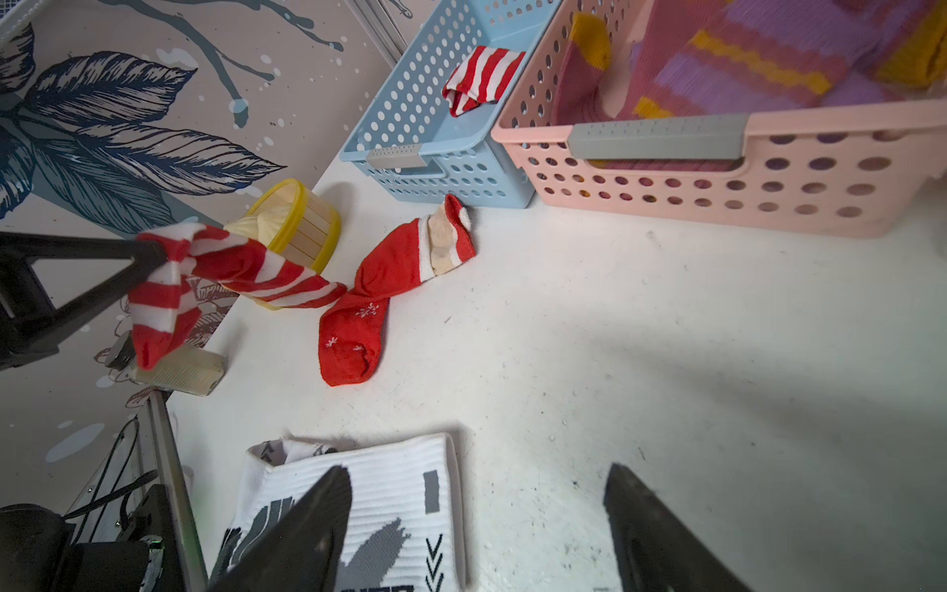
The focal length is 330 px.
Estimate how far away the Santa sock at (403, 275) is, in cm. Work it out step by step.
Physical size ≈ 20.7 cm
Opposite edges: (321, 372), (462, 206)
Apparent size = √((462 − 321)² + (372 − 206)²) = 218 px
Depth = focal length × physical size / apparent size = 330 × 20.7 / 218 = 31.3 cm
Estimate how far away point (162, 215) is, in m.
0.51
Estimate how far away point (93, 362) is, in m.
0.49
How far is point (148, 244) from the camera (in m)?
0.22
